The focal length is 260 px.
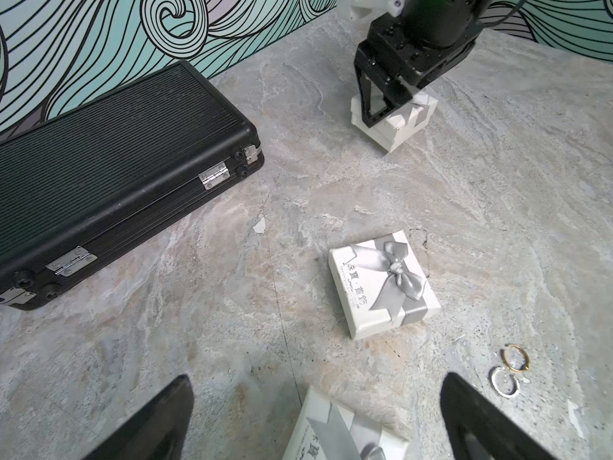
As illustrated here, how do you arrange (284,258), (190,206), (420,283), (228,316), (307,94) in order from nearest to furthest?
(420,283) < (228,316) < (284,258) < (190,206) < (307,94)

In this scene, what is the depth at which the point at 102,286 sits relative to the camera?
292mm

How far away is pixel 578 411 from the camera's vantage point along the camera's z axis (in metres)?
0.188

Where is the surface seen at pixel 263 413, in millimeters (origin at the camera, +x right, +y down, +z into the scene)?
(-35, 142, 213)

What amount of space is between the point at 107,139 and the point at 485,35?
0.636 metres

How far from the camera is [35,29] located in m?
0.353

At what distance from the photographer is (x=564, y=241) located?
0.258 m

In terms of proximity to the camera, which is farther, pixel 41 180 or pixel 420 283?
pixel 41 180

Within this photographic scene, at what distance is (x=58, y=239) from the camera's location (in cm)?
25.3

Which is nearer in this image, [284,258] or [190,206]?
[284,258]

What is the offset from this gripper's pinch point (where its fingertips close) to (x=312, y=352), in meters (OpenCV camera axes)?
(0.002, 0.052, 0.138)

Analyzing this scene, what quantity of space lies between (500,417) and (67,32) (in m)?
0.575

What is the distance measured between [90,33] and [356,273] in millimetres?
493

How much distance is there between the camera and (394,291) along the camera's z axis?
21.1 centimetres

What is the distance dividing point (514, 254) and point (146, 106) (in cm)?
46.3

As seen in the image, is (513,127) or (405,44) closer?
(405,44)

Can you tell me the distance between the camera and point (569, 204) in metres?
0.278

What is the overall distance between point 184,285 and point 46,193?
0.169 meters

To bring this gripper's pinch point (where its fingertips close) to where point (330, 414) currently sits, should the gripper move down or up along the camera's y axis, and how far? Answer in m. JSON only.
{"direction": "down", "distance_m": 0.066}

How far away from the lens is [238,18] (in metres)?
0.509

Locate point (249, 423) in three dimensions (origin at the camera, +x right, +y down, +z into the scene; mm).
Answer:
(-46, 148, 211)

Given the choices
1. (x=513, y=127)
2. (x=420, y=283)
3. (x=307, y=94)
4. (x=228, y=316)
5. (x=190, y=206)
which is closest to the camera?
(x=420, y=283)

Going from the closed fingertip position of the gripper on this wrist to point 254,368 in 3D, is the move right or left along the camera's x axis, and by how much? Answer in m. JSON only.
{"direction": "left", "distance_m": 0.050}

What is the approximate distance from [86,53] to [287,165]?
34.2 cm

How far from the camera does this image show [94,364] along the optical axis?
251 mm

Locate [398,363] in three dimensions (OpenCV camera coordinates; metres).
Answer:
(0.081, 0.109, 0.219)

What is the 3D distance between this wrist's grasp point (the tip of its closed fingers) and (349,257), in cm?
14.5
